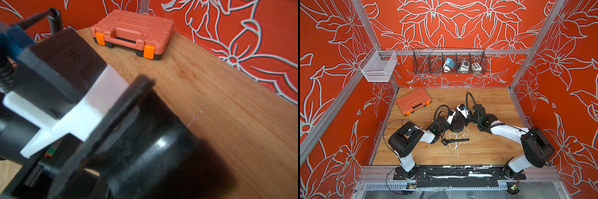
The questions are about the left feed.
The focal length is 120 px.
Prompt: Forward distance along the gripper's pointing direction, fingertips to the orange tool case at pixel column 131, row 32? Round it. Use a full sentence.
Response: Moving straight along its axis, the tool tip reaches the level of the orange tool case at pixel column 131, row 32 after 0.39m.

